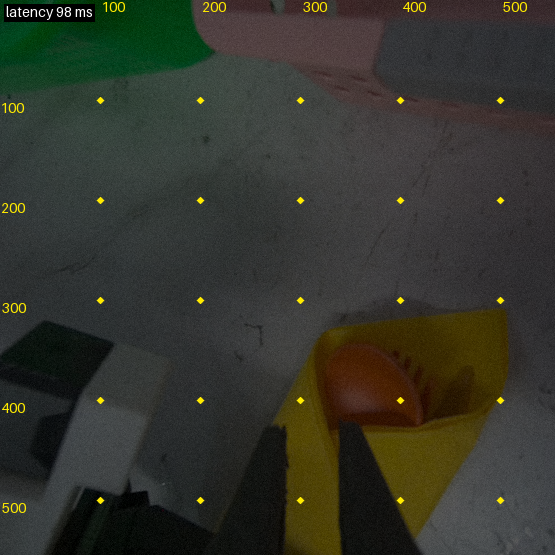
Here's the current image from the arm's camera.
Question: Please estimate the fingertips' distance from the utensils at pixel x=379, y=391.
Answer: The distance separating the utensils at pixel x=379, y=391 from the fingertips is 5.3 centimetres.

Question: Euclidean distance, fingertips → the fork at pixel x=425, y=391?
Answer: Distance from the fingertips to the fork at pixel x=425, y=391: 6.4 centimetres.

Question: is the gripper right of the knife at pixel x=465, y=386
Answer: No.

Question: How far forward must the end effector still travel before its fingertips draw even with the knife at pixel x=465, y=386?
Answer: Looking down the gripper's axis, the fingertips are behind the knife at pixel x=465, y=386 by 3.6 centimetres.

